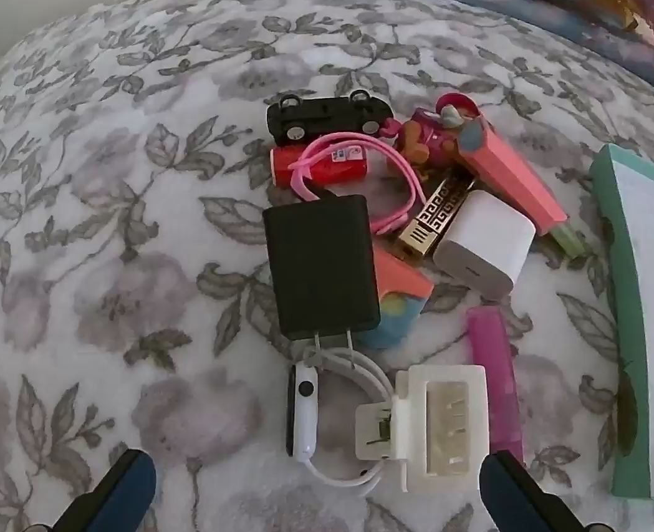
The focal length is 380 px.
<question>How far off is the white charger cube near (482, 242) from the magenta lighter near (494, 376), in millimeters? Reply in plain English.</question>
<answer>The direct distance between the magenta lighter near (494, 376) and the white charger cube near (482, 242) works out to 63 mm.</answer>
<question>Between the black toy car near (327, 118) and the magenta lighter near (494, 376), which is at greater depth? Reply in plain English.</question>
<answer>Of the black toy car near (327, 118) and the magenta lighter near (494, 376), the one sitting further away is the black toy car.</answer>
<question>Please tell me the depth of the red cylinder near (342, 163) as seen from the camera. Use millimeters. Reply in plain English.</question>
<answer>From the viewpoint of this photo, the red cylinder near (342, 163) is 210 mm away.</answer>
<question>Estimate the camera's range to the black charger near (320, 266). Use millimeters. Reply in plain English.</question>
<answer>The camera is separated from the black charger near (320, 266) by 144 mm.</answer>
